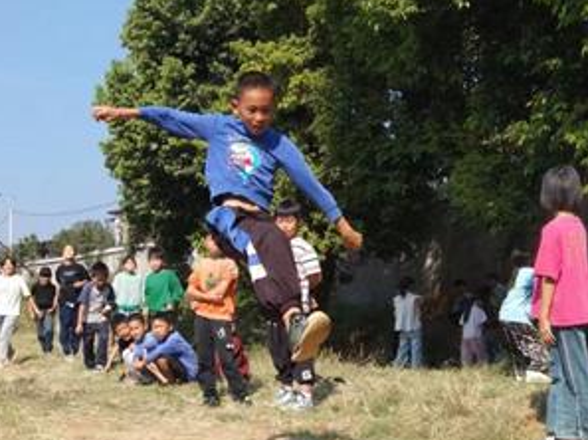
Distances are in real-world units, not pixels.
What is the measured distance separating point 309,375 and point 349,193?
9.61 meters

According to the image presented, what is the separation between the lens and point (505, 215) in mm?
12158

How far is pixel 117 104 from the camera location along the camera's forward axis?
20937mm

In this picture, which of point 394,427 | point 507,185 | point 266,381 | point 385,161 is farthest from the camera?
point 385,161

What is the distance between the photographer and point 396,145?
1500 cm

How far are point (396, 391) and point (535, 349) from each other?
2.15m

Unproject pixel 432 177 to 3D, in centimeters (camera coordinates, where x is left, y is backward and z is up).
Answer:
(-228, -1596, 69)

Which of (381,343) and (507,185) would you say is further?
(381,343)

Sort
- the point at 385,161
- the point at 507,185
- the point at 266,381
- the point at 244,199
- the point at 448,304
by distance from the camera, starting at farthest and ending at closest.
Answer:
1. the point at 448,304
2. the point at 385,161
3. the point at 507,185
4. the point at 266,381
5. the point at 244,199

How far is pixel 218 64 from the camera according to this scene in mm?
19935

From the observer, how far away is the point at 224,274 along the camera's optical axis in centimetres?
884

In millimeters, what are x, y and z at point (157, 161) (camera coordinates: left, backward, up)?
(2867, -19913, 1221)

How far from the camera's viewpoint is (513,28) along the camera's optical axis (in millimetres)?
12402

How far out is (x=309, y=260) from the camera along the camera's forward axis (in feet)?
26.8

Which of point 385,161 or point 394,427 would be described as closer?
point 394,427

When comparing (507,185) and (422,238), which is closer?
(507,185)

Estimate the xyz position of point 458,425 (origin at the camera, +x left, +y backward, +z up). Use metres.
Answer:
(-1.20, -6.98, -1.50)

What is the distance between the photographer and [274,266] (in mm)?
4803

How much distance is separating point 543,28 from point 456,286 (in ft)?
20.9

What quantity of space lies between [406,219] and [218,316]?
8313 mm

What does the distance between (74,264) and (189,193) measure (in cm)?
563

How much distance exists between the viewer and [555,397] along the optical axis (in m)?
6.37

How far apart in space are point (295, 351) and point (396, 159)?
408 inches
